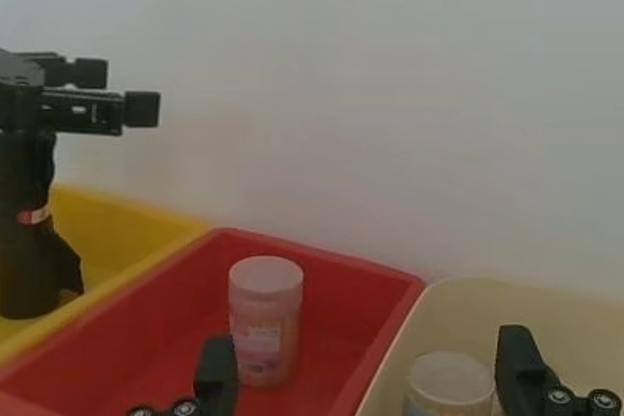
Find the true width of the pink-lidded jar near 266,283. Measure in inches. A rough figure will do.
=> I'd put it at 2 inches.
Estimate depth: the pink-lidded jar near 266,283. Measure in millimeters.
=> It's 416 millimeters away.
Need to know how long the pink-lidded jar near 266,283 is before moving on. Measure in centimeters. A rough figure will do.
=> Looks like 9 centimeters.
